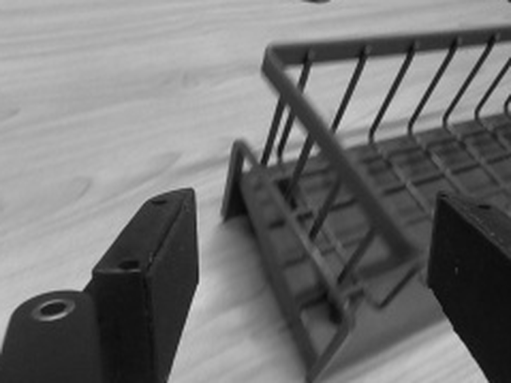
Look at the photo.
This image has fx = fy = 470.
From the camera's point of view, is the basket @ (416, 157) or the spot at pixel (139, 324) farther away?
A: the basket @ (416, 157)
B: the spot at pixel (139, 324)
A
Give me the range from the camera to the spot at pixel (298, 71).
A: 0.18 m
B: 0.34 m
B
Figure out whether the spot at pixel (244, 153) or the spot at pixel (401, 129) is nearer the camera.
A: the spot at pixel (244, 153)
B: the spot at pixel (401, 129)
A
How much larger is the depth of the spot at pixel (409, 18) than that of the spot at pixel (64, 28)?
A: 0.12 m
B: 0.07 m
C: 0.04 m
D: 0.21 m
A
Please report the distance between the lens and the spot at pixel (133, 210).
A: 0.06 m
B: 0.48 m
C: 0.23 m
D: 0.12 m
C
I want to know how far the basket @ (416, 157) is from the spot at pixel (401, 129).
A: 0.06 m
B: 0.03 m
A
